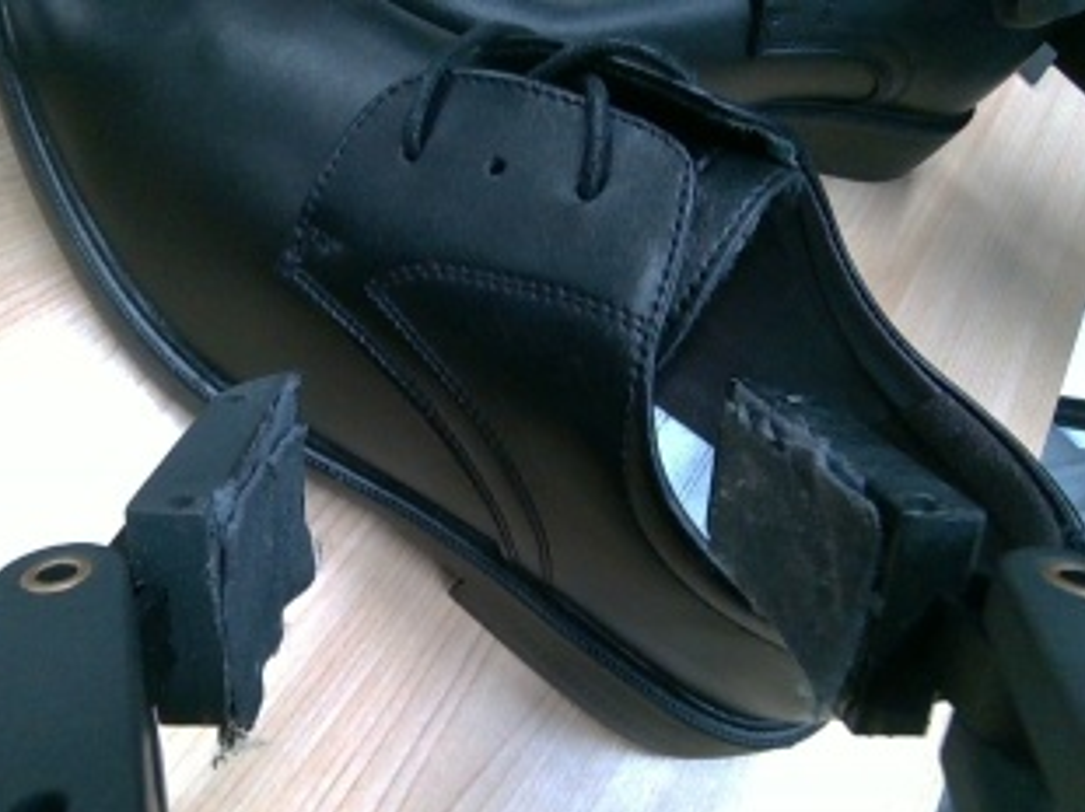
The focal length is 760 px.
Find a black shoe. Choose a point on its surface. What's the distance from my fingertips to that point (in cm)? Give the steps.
Where the fingertips would meet: pixel (498, 470), depth ≈ 11.4 cm
Black shoe: pixel (474, 222), depth ≈ 13.4 cm
Forward = object depth - fingertip depth = 13.4 - 11.4 = 2.0 cm
Right of the fingertips ≈ -0.3 cm
Down from the fingertips ≈ -4.2 cm
Distance = √(forward² + right² + down²) = √(2.0² + (-0.3)² + (-4.2)²) = 4.7 cm
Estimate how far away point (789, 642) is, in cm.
8.8
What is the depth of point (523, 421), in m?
0.13
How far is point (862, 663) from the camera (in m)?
0.07
